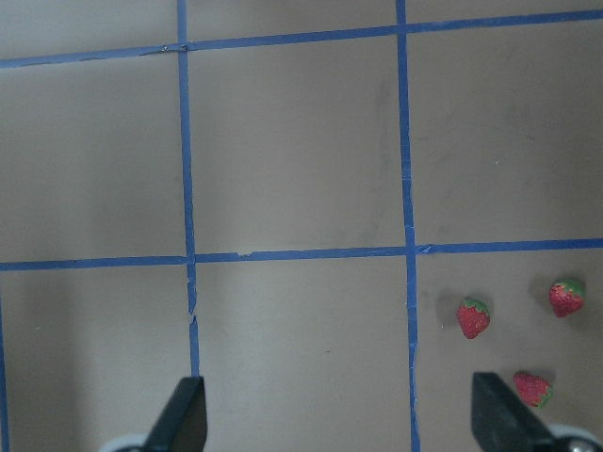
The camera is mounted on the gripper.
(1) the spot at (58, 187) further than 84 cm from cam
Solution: No.
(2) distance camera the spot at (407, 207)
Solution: Approximately 46.9 cm.
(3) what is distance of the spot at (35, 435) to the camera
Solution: Approximately 51.4 cm.
